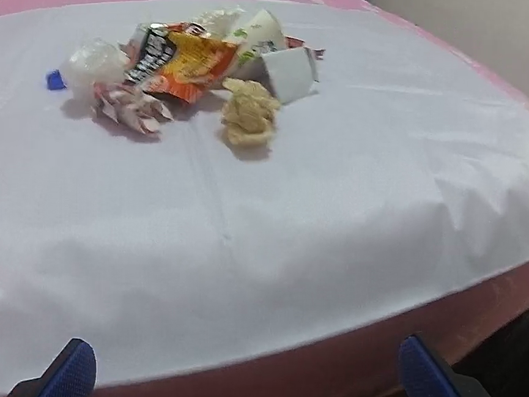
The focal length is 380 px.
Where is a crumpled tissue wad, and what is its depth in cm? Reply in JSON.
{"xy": [248, 117], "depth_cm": 28.5}
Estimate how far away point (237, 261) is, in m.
0.25
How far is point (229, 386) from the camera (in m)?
0.26
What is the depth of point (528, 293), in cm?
39.5
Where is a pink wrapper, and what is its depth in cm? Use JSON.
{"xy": [129, 109], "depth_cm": 28.4}
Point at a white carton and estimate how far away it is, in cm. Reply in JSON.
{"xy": [289, 73], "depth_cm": 35.7}
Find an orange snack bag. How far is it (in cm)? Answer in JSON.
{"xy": [187, 63], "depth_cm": 33.1}
